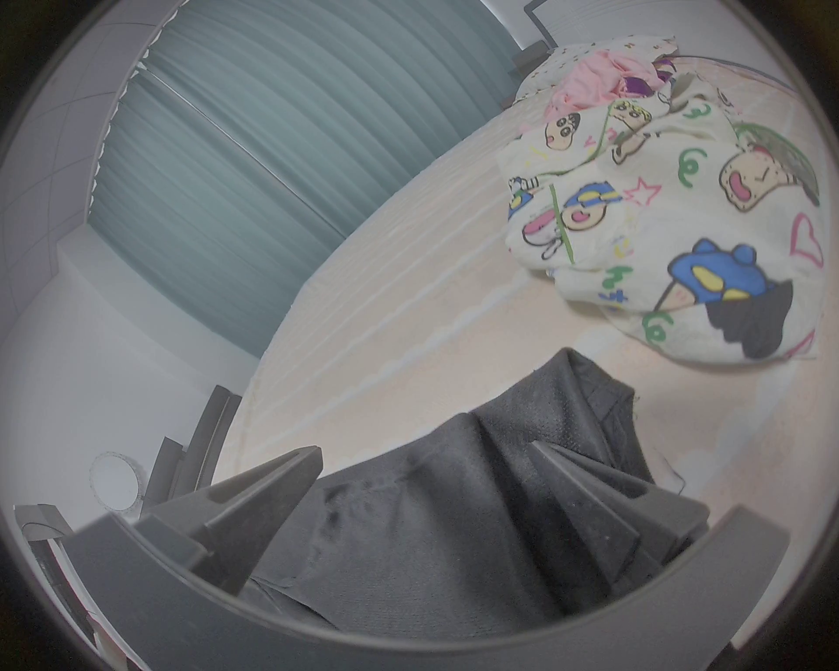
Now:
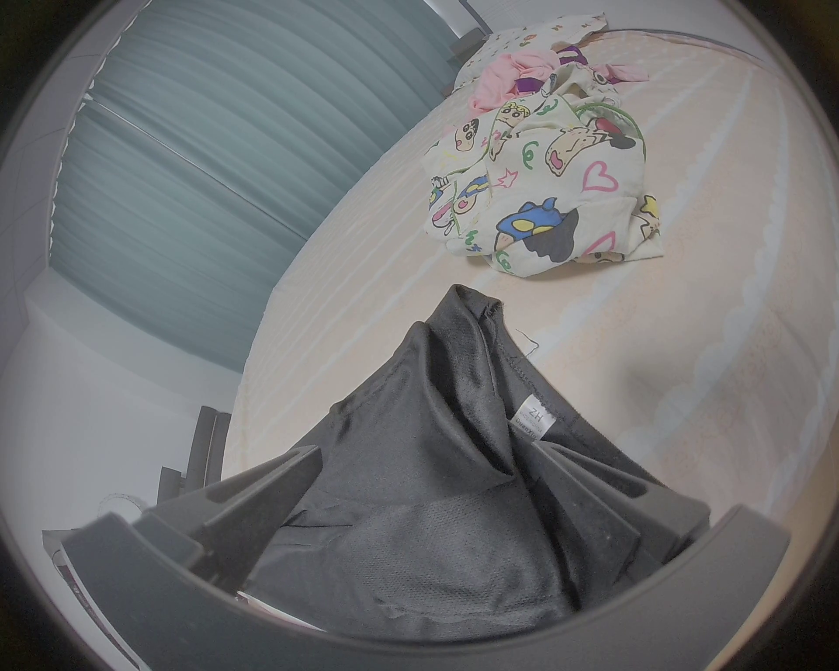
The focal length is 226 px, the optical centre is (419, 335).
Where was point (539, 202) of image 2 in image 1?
[725, 246]
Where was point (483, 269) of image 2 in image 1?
[597, 324]
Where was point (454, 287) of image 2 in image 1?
[564, 352]
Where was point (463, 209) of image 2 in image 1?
[581, 223]
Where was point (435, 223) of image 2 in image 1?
[528, 238]
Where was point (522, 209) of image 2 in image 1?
[697, 248]
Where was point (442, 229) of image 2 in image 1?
[539, 248]
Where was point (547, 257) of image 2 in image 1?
[738, 345]
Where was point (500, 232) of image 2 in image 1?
[675, 281]
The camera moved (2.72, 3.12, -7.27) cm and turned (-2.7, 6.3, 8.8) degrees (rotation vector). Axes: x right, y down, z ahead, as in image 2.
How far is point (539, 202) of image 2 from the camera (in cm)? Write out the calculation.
In image 1: (725, 246)
Lens distortion: too large to triangulate
Depth ~ 11.9 cm
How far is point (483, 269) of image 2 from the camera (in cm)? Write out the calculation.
In image 1: (597, 324)
Lens distortion: too large to triangulate
Depth ~ 18.4 cm
